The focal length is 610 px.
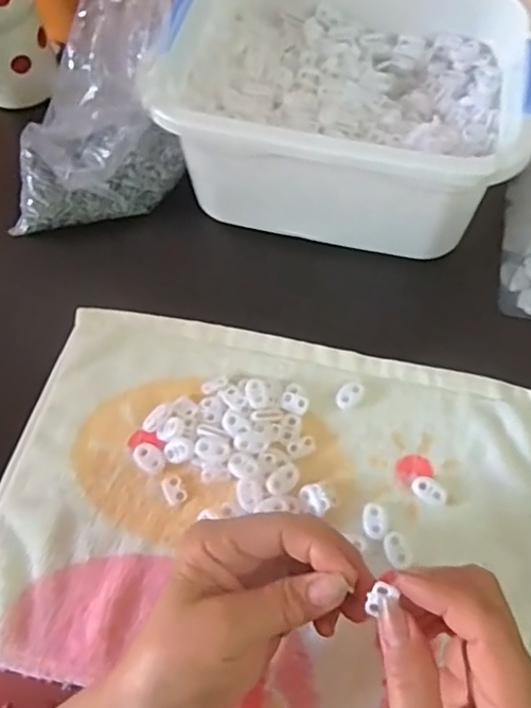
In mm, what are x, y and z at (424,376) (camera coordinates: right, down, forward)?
(112, 16, 421)

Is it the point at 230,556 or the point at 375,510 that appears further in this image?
the point at 375,510

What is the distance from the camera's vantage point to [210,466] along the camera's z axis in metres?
0.39

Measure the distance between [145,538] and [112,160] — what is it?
25.6 cm

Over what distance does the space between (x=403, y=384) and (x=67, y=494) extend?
0.23m

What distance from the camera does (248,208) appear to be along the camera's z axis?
17.94 inches

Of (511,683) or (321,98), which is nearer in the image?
(511,683)

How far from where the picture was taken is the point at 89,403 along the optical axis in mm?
422

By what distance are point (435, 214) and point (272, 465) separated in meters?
0.20

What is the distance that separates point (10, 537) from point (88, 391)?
0.336ft

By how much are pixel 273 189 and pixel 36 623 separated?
31.1 centimetres

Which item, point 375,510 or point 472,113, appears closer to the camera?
point 375,510

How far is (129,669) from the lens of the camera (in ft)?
0.93

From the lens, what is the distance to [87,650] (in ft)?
1.15

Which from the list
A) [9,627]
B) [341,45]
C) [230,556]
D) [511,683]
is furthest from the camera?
[341,45]

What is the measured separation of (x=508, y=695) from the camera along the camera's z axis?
229 millimetres

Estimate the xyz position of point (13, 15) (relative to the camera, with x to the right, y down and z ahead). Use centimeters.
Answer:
(-19.4, -26.2, 48.7)

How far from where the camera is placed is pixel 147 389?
422 millimetres

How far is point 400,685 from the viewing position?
0.25 m

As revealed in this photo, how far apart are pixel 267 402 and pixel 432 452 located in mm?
113

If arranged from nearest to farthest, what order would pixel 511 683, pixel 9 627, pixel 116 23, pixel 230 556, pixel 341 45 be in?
pixel 511 683, pixel 230 556, pixel 9 627, pixel 116 23, pixel 341 45

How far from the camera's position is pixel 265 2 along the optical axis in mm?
467

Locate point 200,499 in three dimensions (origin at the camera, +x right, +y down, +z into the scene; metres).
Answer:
(-0.040, 0.091, 0.384)
